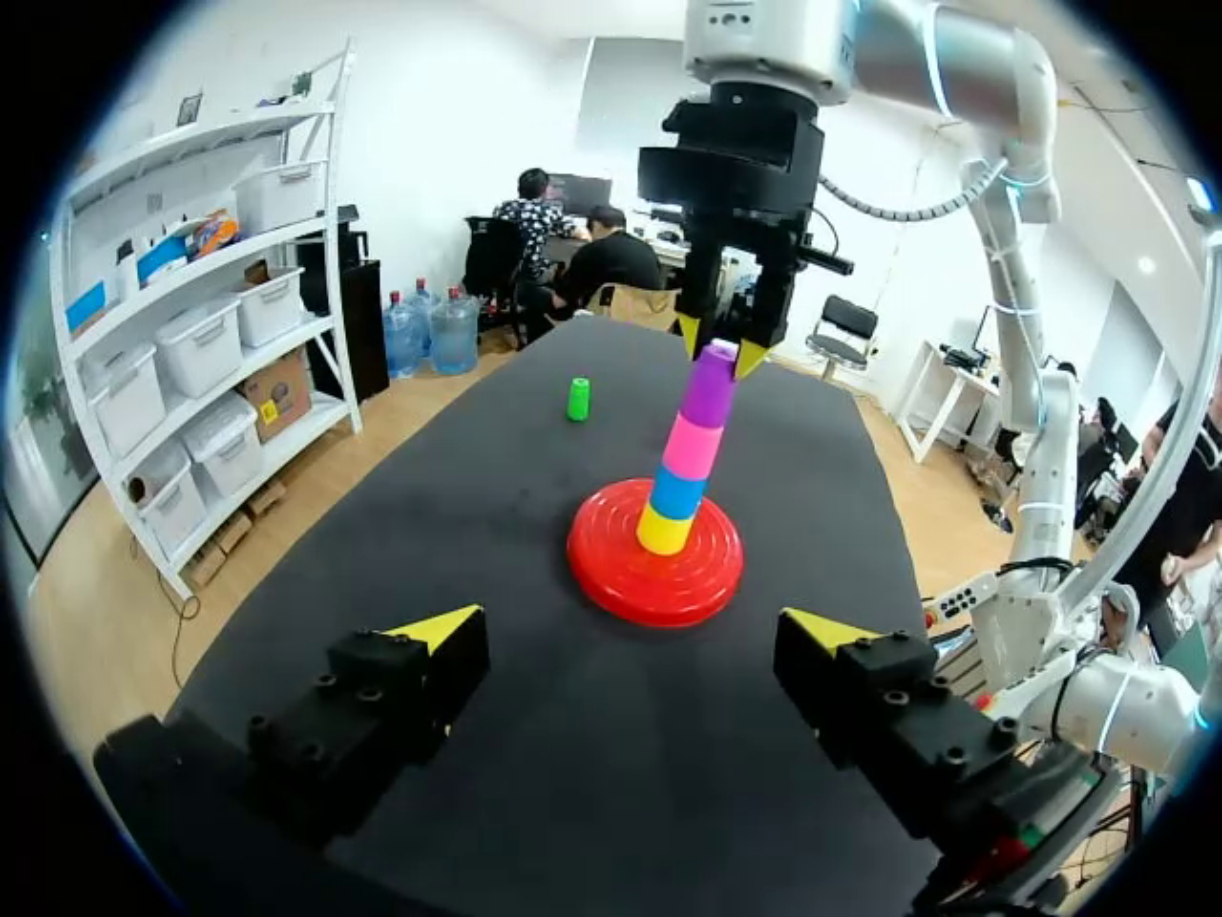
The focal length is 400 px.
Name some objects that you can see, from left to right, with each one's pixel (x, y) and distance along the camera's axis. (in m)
- black office chair: [497, 247]; 1.872 m
- green cup: [579, 388]; 0.534 m
- red round plate: [606, 556]; 0.352 m
- black office chair: [841, 312]; 2.092 m
- white desk: [930, 356]; 2.112 m

